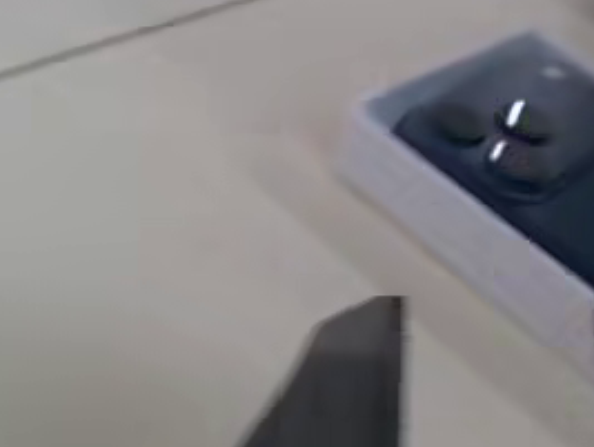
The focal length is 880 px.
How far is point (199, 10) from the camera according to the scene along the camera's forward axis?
291 mm

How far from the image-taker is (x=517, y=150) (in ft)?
0.709

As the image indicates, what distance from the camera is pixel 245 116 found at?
0.256m

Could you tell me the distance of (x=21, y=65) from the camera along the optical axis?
0.253 meters

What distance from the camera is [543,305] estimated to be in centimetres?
19.8

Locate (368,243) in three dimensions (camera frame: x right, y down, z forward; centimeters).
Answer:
(1.8, 0.5, 22.6)

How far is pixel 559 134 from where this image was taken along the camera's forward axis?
0.748ft

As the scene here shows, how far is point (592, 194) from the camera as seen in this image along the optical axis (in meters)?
0.215

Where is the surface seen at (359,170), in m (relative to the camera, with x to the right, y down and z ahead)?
(0.016, -0.013, 0.222)

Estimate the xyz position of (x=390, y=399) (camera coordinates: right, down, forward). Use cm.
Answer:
(0.8, 1.5, 7.6)

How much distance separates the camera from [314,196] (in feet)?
0.774

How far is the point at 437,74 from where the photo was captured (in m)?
0.233

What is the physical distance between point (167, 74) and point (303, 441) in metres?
0.205
